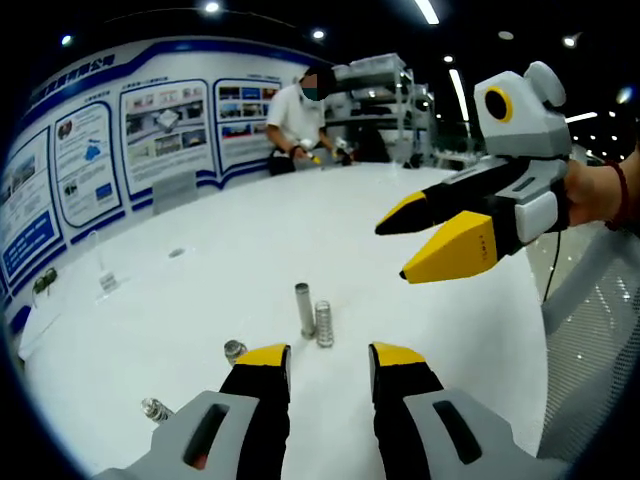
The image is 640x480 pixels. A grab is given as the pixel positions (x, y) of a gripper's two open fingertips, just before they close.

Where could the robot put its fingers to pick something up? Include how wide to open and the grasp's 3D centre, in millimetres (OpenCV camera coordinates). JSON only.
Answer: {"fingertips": [[278, 306], [339, 315]], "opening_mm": 59, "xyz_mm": [-16, 59, 183]}

